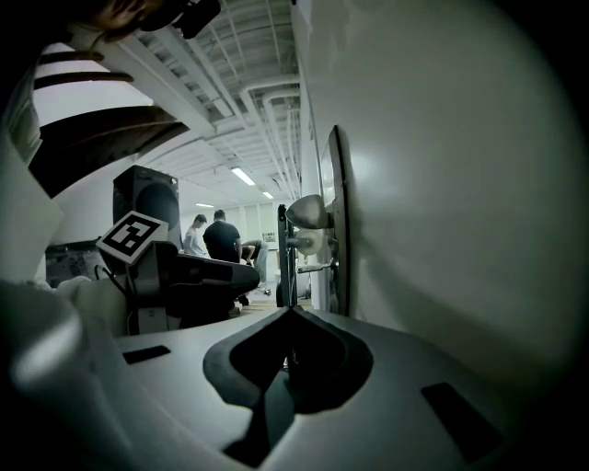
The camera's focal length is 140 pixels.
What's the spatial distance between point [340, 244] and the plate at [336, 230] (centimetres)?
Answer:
1.9 centimetres
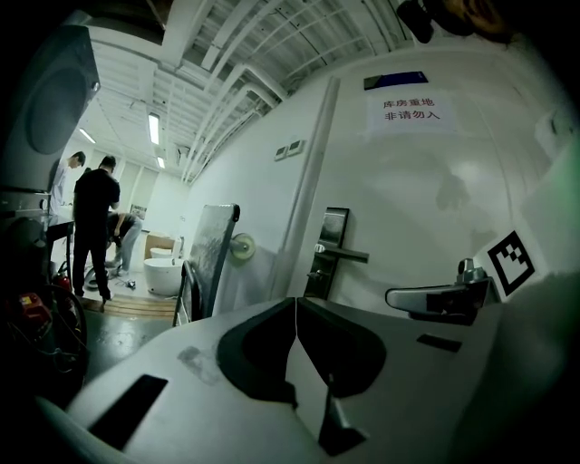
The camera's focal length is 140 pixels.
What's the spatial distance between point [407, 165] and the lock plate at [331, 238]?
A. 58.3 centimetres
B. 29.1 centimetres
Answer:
B
